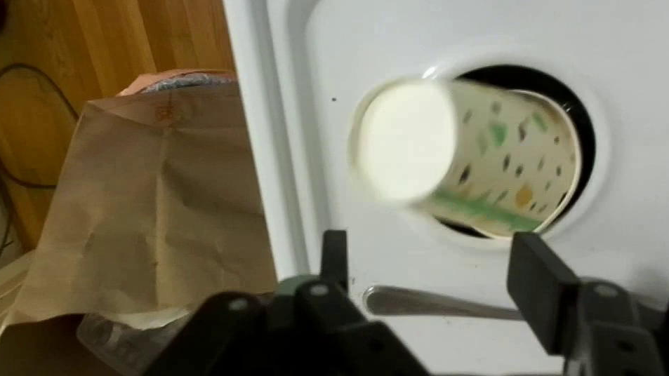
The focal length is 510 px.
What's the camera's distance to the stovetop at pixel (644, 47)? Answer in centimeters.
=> 25.5
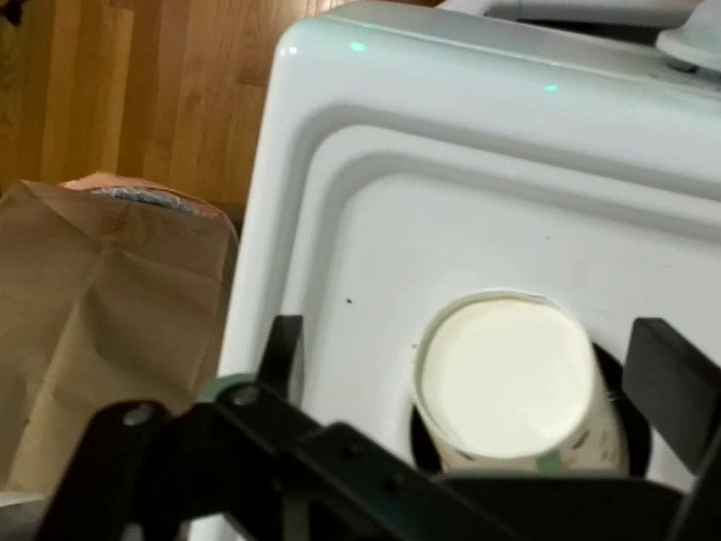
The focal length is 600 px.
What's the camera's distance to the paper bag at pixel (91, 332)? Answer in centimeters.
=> 43.9
